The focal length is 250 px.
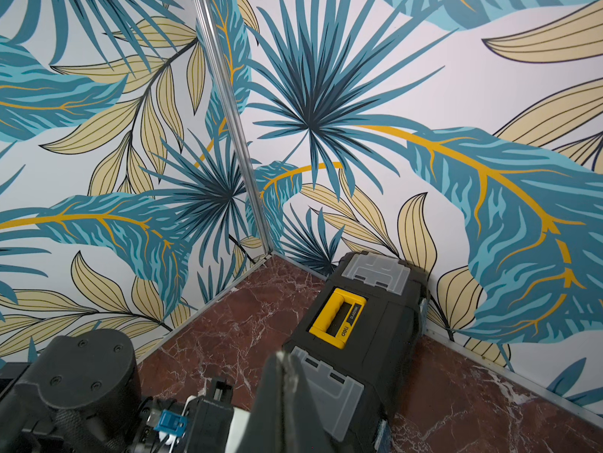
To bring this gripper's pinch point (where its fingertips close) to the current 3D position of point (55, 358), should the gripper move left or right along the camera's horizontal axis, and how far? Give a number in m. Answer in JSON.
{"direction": "left", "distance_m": 0.174}

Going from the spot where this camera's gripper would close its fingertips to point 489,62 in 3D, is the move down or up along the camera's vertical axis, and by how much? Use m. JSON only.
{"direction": "up", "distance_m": 0.269}

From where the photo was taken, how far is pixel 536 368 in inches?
21.78

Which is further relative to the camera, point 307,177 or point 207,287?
point 207,287

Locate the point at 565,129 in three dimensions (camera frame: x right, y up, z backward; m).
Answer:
(0.353, 0.121, -0.370)

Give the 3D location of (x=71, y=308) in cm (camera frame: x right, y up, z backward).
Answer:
(-59.0, -19.5, -60.5)

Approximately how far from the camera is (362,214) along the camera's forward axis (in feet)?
2.176

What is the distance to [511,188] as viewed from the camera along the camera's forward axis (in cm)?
43.9

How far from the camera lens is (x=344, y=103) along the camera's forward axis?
1.817 ft

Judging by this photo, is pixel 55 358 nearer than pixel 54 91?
Yes

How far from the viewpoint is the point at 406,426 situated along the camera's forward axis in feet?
1.699

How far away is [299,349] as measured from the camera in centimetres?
47.0

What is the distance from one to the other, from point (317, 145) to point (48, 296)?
74.2 cm

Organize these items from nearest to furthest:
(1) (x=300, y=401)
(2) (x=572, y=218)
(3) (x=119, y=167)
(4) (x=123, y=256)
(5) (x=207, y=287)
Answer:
1. (1) (x=300, y=401)
2. (2) (x=572, y=218)
3. (3) (x=119, y=167)
4. (4) (x=123, y=256)
5. (5) (x=207, y=287)

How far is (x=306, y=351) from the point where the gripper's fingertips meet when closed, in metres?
0.405

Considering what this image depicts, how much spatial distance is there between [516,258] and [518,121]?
0.223m

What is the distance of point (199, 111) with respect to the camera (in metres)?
0.727

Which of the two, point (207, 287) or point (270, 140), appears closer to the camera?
point (270, 140)

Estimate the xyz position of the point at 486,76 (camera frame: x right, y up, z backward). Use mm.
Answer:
(270, 205, -393)

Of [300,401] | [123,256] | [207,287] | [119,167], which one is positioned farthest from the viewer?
[207,287]

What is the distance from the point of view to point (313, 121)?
2.057 ft

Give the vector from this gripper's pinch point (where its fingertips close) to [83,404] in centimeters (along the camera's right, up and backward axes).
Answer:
(-13.7, -6.0, -6.2)

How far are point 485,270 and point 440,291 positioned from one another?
11.4 centimetres

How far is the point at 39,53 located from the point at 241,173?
0.550 meters

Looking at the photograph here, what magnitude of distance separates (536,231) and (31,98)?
95.7cm

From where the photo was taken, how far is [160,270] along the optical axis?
29.79 inches

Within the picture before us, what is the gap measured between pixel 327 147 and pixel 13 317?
32.18 inches
